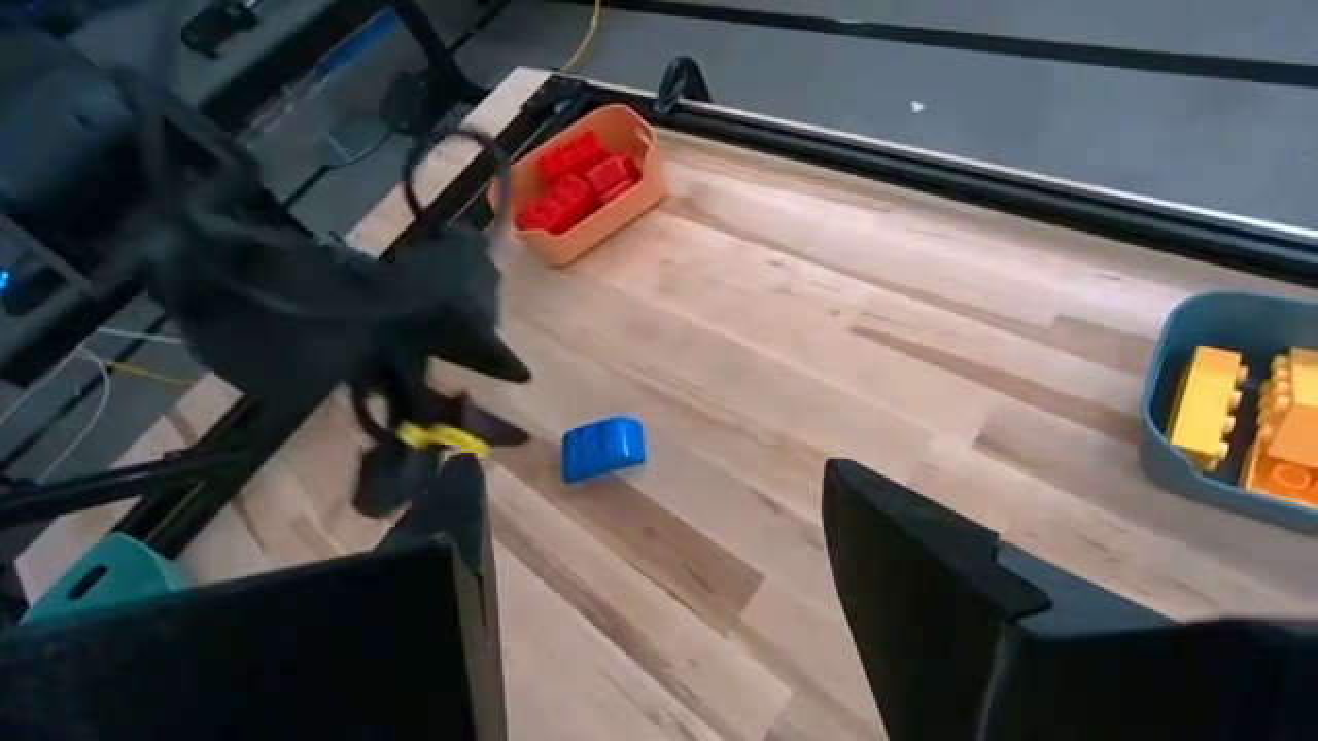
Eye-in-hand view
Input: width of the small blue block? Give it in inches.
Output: around 1.5 in
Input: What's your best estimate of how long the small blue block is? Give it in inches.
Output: around 2.4 in
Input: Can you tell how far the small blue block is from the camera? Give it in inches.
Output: around 18.8 in
